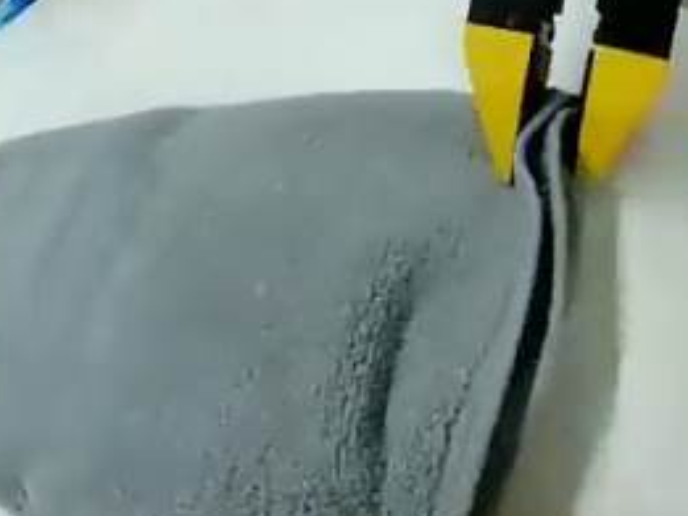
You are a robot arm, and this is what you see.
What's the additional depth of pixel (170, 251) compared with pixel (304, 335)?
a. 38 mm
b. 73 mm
a. 38 mm
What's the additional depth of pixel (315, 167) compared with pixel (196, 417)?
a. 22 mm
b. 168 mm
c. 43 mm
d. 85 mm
c. 43 mm
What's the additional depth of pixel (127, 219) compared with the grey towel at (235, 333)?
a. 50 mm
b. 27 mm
a. 50 mm
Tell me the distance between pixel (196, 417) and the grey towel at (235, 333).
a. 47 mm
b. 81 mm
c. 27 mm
c. 27 mm
